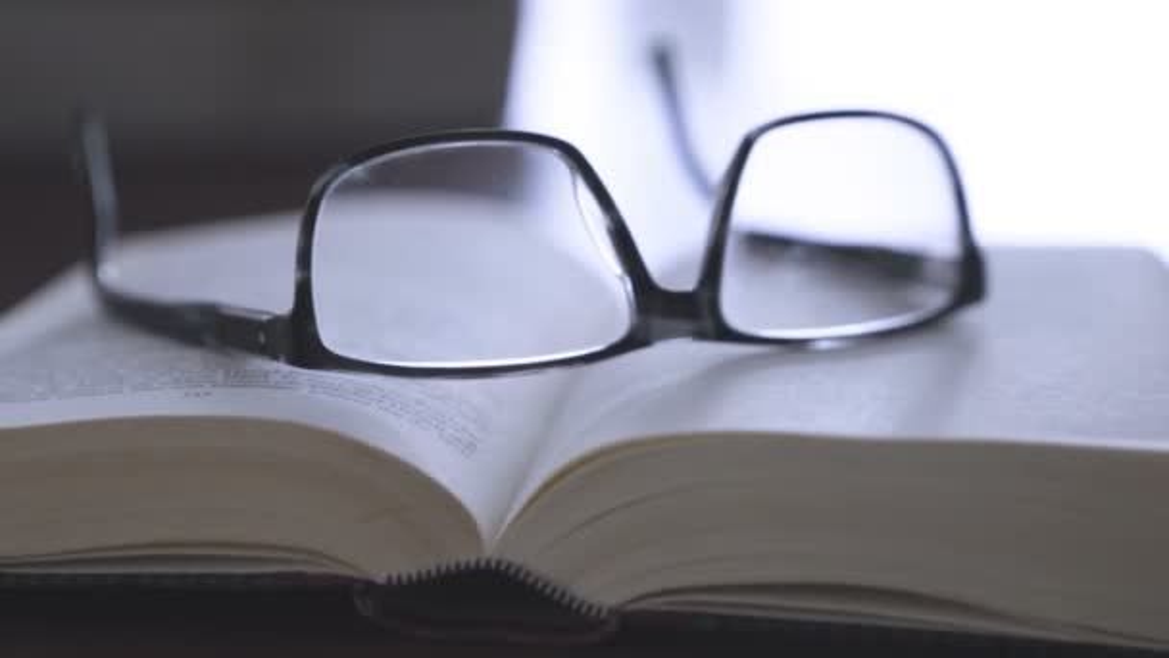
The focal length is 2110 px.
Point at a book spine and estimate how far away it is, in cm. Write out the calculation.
Position in the image: (485, 605)
Opposite edges: (354, 593), (618, 616)
Size in the image = √((618 − 354)² + (616 − 593)²) = 265 px
Physical size ≈ 3.9 cm
Depth = focal length × physical size / size in the image = 2110 × 3.9 / 265 = 31.1 cm
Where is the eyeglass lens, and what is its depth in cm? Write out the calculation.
Position in the image: (466, 260)
Opposite edges: (312, 256), (620, 268)
Size in the image = √((620 − 312)² + (268 − 256)²) = 308 px
Physical size ≈ 5.9 cm
Depth = focal length × physical size / size in the image = 2110 × 5.9 / 308 = 40.4 cm
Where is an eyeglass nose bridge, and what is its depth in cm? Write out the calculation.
Position in the image: (675, 316)
Opposite edges: (643, 320), (708, 310)
Size in the image = √((708 − 643)² + (320 − 310)²) = 66 px
Physical size ≈ 1.1 cm
Depth = focal length × physical size / size in the image = 2110 × 1.1 / 66 = 35.2 cm
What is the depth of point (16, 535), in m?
0.313
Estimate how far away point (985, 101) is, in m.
0.630
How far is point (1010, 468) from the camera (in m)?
0.297
